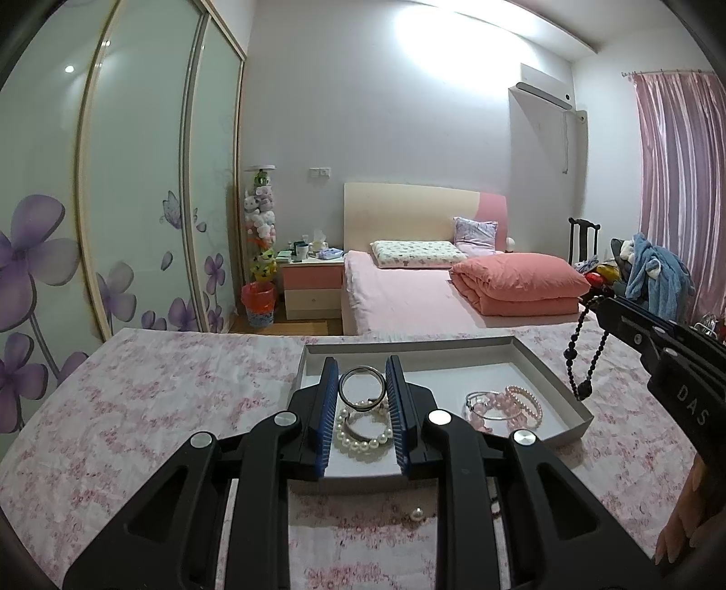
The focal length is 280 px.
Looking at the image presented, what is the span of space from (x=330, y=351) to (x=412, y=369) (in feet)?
0.376

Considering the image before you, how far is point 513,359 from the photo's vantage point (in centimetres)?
38.3

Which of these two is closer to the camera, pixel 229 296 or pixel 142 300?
pixel 142 300

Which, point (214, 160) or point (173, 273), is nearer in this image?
point (173, 273)

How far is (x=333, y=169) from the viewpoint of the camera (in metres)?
2.063

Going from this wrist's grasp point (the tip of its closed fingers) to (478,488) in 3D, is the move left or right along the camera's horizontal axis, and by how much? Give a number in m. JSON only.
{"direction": "right", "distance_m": 0.026}

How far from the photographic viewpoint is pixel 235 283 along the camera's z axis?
209.4 cm

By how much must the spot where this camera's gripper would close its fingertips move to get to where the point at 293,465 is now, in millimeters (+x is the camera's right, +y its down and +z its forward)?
(-18, 9, -69)

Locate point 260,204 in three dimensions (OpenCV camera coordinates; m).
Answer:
(-0.759, -0.671, 1.910)

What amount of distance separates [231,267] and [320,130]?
1.292 m

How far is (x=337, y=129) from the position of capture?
6.407ft

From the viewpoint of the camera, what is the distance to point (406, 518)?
0.565 ft

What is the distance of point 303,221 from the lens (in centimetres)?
217.5

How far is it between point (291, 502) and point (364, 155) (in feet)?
7.447

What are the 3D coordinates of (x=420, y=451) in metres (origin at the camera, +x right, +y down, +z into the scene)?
(0.016, 0.042, 0.066)

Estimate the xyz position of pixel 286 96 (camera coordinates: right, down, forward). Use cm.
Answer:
(-62.0, -161.1, 179.7)

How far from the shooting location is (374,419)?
0.935ft

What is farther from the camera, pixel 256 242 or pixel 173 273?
pixel 256 242

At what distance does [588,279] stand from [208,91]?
3.085m

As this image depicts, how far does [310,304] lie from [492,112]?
237.0 centimetres

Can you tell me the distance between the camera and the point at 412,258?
1866 mm

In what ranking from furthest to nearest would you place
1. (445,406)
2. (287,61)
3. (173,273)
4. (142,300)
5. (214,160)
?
(287,61) → (214,160) → (173,273) → (142,300) → (445,406)

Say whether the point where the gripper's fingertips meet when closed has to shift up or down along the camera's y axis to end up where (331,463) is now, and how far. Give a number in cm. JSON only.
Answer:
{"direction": "down", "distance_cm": 12.3}

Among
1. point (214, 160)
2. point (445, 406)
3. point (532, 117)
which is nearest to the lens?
point (445, 406)

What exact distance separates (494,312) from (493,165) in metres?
1.663

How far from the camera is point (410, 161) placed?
2.099 meters

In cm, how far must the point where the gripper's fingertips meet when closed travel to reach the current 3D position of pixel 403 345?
26.0
